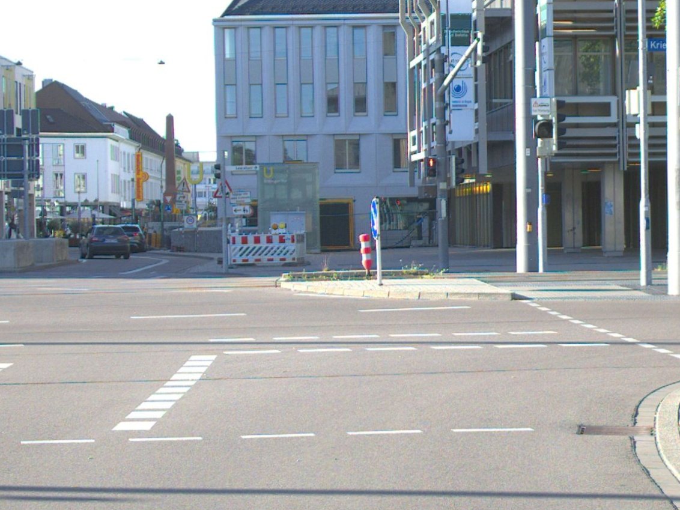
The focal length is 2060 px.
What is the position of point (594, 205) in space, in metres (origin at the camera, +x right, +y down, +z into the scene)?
(9.22, -1.76, 74.28)

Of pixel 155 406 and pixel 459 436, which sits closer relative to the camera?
pixel 459 436

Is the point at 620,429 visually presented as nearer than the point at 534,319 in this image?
Yes

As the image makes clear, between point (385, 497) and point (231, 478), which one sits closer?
point (385, 497)

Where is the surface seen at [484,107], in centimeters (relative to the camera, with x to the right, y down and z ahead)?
(469, -477, 6670)

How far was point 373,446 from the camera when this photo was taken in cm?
1292

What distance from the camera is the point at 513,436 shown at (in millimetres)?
13361

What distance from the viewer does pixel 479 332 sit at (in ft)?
76.8

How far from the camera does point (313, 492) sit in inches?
427

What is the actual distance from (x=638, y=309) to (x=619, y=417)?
12.1 m

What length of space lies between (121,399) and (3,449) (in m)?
3.33

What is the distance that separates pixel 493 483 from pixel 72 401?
18.2 feet

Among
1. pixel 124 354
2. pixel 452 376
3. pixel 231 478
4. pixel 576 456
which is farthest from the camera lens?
pixel 124 354

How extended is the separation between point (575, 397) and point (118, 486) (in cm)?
559

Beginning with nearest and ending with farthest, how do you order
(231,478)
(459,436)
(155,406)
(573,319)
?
(231,478)
(459,436)
(155,406)
(573,319)

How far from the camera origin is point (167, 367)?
19.1m

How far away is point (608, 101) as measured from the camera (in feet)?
218

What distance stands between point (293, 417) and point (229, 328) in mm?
9650

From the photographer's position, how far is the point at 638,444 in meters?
13.0

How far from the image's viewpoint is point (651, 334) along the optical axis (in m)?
22.8

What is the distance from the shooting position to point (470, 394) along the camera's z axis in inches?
627

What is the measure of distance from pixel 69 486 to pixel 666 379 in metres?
7.59

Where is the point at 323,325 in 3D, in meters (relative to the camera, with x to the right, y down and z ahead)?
(-0.20, 0.83, 24.63)
